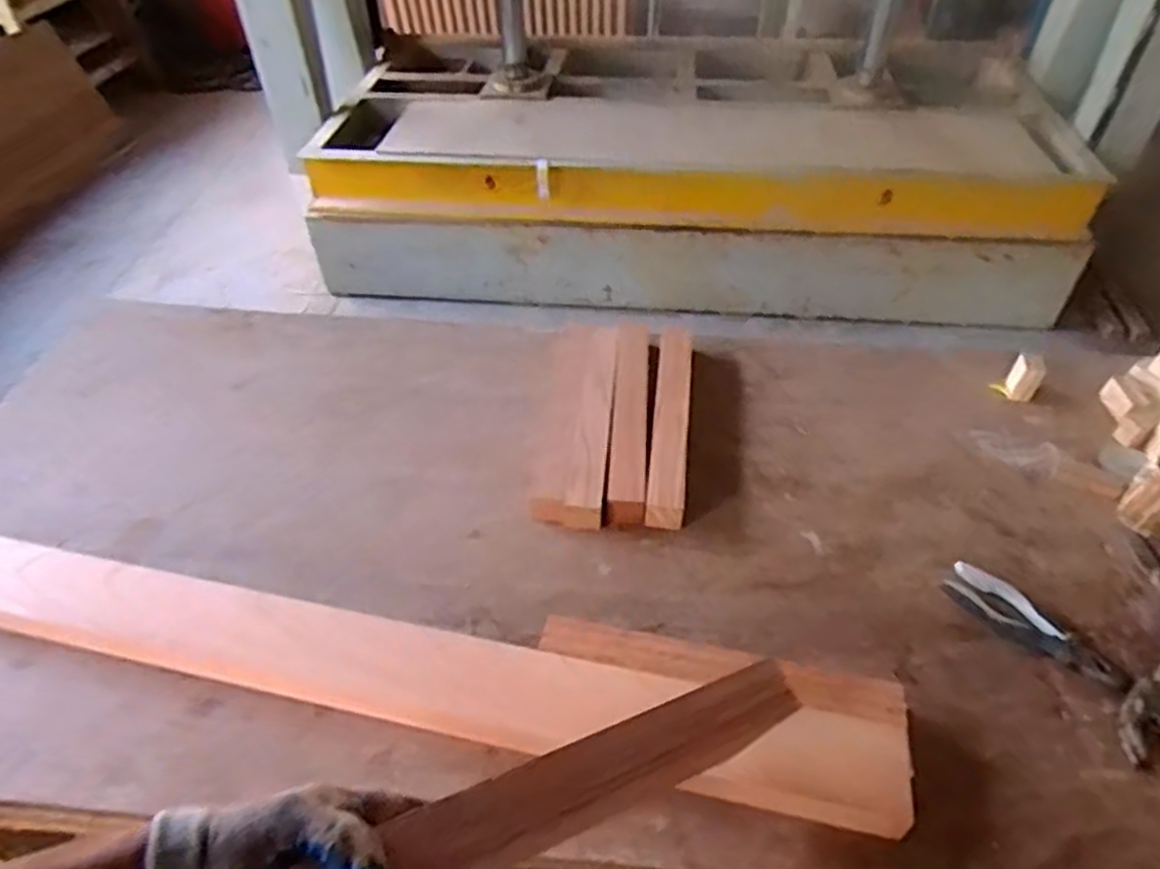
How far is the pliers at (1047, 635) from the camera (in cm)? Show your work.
Edges: (952, 564), (1124, 691)
True span parallel to the image plane: about 25.0 cm
Span in pixels = sqrt((1124 - 952)^2 + (691 - 564)^2) = 214 px
Focal length: about 740 px
Distance = focal length * true span / span in pixels = 740 * 25.0 / 214 = 86.4 cm
